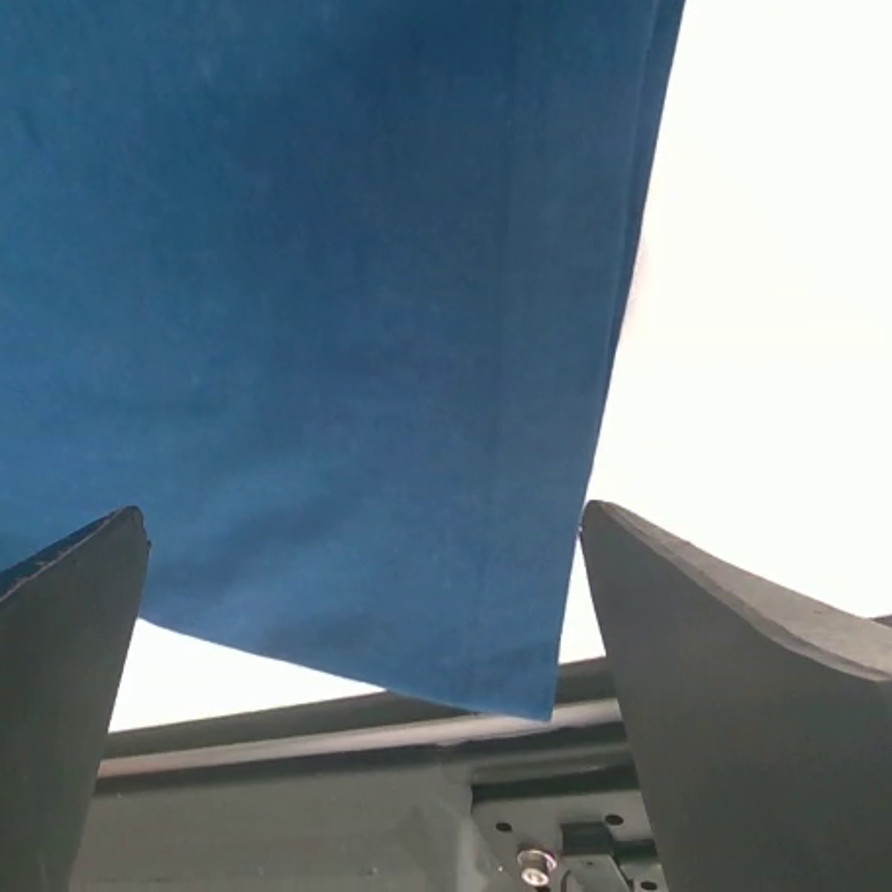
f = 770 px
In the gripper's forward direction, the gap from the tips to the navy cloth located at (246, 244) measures 7.5 centimetres.
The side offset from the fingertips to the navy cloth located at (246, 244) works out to 3.0 centimetres left.
